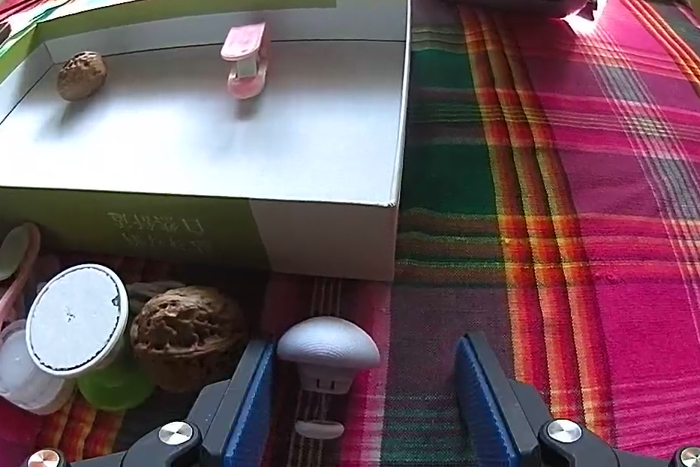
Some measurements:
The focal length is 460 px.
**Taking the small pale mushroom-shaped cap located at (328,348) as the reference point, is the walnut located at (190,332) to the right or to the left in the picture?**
Left

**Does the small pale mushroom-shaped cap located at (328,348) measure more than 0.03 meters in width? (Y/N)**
N

